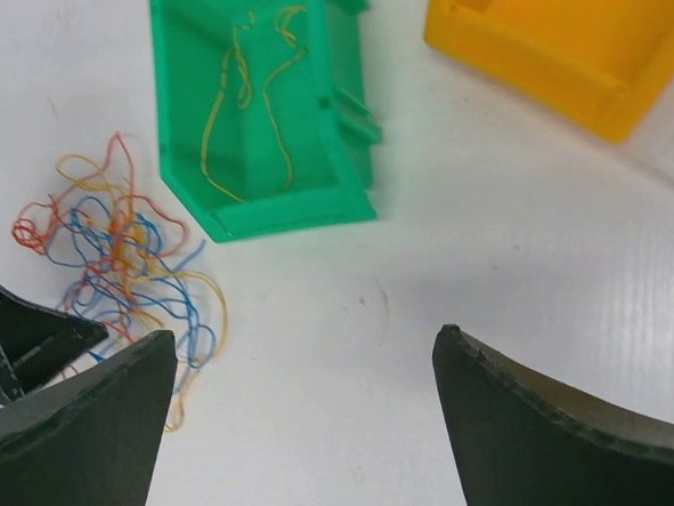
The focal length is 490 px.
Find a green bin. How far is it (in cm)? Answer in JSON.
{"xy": [281, 211], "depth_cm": 31.5}
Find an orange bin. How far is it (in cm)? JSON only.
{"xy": [554, 57], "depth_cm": 23.1}
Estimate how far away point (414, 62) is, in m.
0.31
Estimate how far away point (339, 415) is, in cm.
33.8
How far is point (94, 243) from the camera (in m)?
0.45
